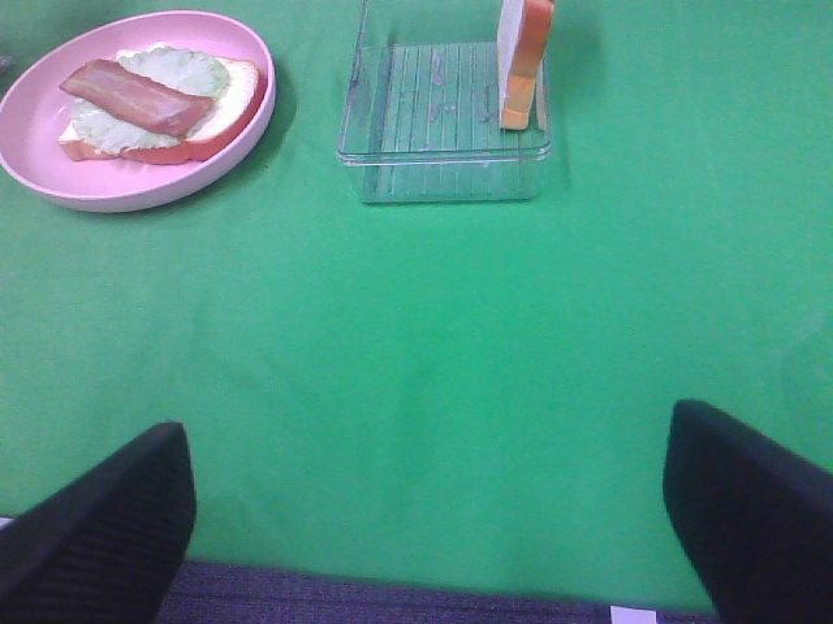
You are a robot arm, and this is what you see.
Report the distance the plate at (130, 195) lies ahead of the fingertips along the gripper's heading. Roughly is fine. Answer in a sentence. The gripper's remaining advance to be level with the plate at (130, 195) is 13 inches.
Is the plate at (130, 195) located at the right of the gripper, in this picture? no
